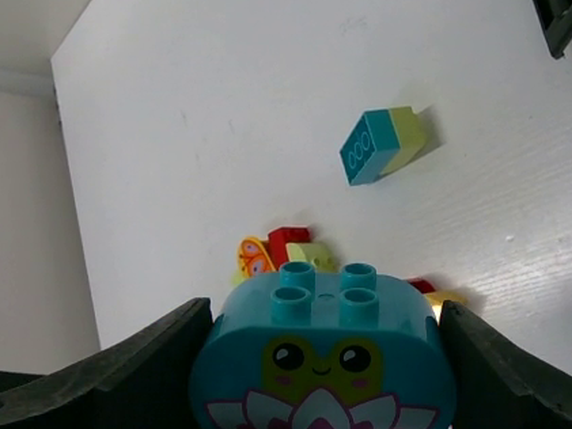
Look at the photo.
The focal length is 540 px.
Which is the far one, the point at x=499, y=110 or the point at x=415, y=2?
the point at x=415, y=2
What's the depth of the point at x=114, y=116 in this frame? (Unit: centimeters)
74.6 cm
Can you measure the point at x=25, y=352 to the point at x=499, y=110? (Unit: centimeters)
69.8 cm
